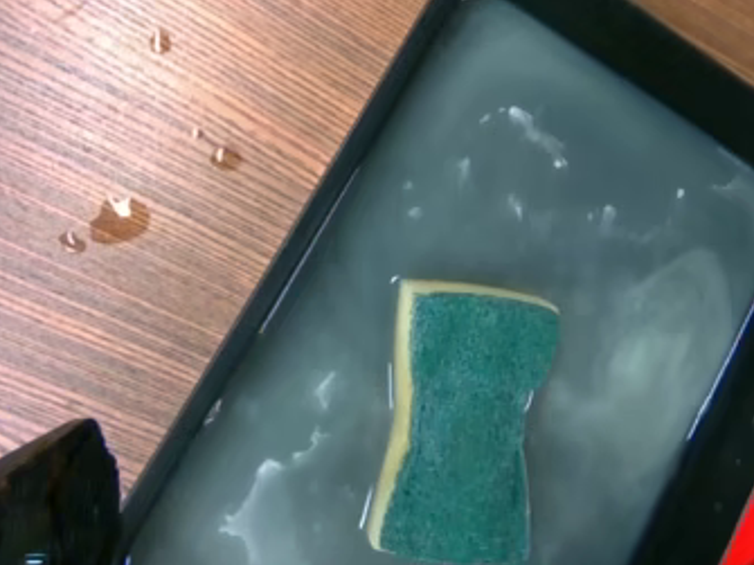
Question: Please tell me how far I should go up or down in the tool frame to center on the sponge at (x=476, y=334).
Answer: down by 3.1 in

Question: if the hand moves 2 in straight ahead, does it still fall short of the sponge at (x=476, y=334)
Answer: yes

